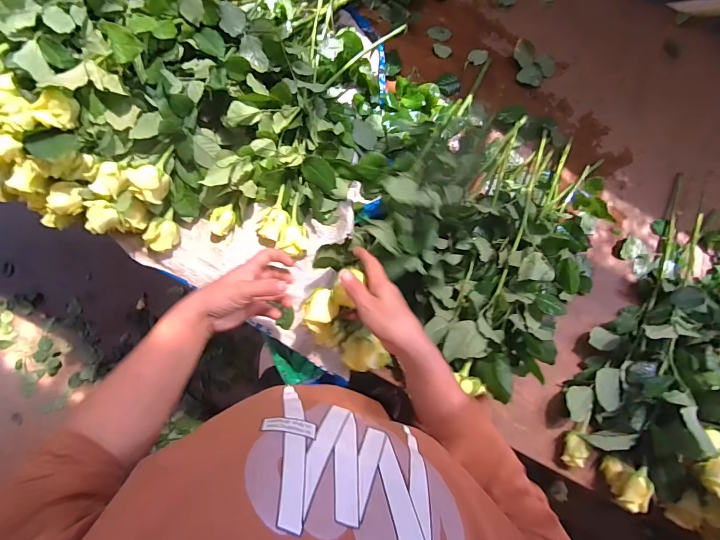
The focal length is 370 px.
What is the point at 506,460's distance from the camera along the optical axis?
360 millimetres

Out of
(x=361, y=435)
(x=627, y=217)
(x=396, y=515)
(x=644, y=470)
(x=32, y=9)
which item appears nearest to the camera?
(x=396, y=515)

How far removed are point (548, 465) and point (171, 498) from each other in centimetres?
53.8

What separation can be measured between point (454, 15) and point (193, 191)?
1.880ft

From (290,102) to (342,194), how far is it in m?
0.149

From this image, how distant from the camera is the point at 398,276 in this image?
1.511ft

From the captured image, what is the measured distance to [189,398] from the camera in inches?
48.98

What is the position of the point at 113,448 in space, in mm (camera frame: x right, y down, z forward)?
(-218, 158, 331)

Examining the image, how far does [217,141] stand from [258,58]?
0.423ft

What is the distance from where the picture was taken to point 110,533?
179 millimetres

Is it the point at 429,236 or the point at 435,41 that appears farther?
the point at 435,41

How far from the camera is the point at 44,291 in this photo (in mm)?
1278

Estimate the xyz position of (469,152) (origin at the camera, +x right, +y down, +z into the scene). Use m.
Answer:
(0.171, -0.183, 0.584)

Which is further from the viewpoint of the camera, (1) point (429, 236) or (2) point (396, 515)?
(1) point (429, 236)

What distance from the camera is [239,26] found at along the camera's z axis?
51.2 centimetres

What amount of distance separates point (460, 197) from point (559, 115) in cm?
31.9

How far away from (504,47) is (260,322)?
64.8 centimetres

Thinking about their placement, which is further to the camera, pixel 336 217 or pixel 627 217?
pixel 627 217

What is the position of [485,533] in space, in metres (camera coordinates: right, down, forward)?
(0.089, 0.186, 0.265)

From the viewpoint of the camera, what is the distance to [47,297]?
128.5 cm

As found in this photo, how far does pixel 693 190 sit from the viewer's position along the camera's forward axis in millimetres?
652

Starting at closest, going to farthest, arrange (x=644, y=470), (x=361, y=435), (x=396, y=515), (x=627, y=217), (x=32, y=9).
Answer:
(x=396, y=515) → (x=361, y=435) → (x=32, y=9) → (x=644, y=470) → (x=627, y=217)

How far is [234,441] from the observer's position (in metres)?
0.255
